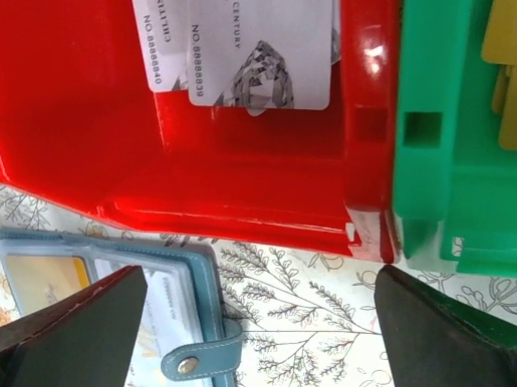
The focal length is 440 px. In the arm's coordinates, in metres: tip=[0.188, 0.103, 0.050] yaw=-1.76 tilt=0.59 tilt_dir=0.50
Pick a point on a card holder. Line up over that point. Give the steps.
Card holder: at (210, 358)
Where the gripper would land: (300, 220)
Error right in the picture ~ -0.035 m
Error up in the picture ~ -0.069 m
Picture right, in the arm's axes = (cos(yaw), sin(yaw)) = (cos(-1.76), sin(-1.76)) = (-0.188, -0.982)
Picture up, in the arm's axes = (-sin(yaw), cos(yaw)) = (0.982, -0.188)
Move = error right * picture right + error up * picture up = -0.035 * (-0.188, -0.982) + (-0.069) * (0.982, -0.188) = (-0.061, 0.047) m
Target = tip + move = (0.188, 0.103) + (-0.061, 0.047) = (0.127, 0.150) m
Length of the move = sqrt((-0.061)**2 + 0.047**2) = 0.077 m
Already lined up (within 0.02 m)? 0.077 >= 0.02, so no
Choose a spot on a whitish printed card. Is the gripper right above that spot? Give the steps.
Whitish printed card: at (160, 47)
Where the gripper would land: (300, 220)
Error right in the picture ~ -0.049 m
Error up in the picture ~ 0.070 m
Picture right, in the arm's axes = (cos(yaw), sin(yaw)) = (cos(-1.76), sin(-1.76)) = (-0.188, -0.982)
Picture up, in the arm's axes = (-sin(yaw), cos(yaw)) = (0.982, -0.188)
Move = error right * picture right + error up * picture up = -0.049 * (-0.188, -0.982) + 0.070 * (0.982, -0.188) = (0.078, 0.035) m
Target = tip + move = (0.188, 0.103) + (0.078, 0.035) = (0.266, 0.138) m
Length of the move = sqrt(0.078**2 + 0.035**2) = 0.085 m
Lined up (within 0.02 m)? 0.085 >= 0.02, so no
